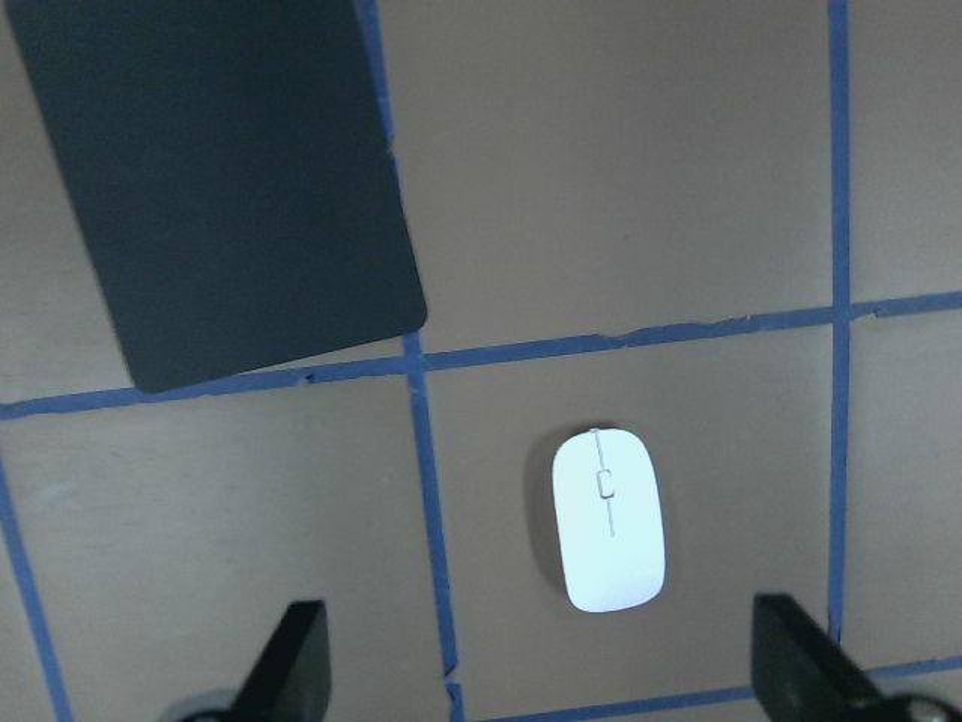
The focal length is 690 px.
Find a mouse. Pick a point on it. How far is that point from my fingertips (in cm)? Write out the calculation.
Where the fingertips would meet: pixel (537, 617), depth ≈ 16.0 cm
Mouse: pixel (603, 473), depth ≈ 38.1 cm
Forward = object depth - fingertip depth = 38.1 - 16.0 = 22.1 cm
Right of the fingertips ≈ 5.1 cm
Down from the fingertips ≈ 0.4 cm
Straight-line distance = sqrt(forward^2 + right^2 + down^2) = sqrt(22.1^2 + 5.1^2 + 0.4^2) = 22.7 cm
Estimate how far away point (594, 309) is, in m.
0.38
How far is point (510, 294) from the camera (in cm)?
37.5
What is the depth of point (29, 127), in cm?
34.2
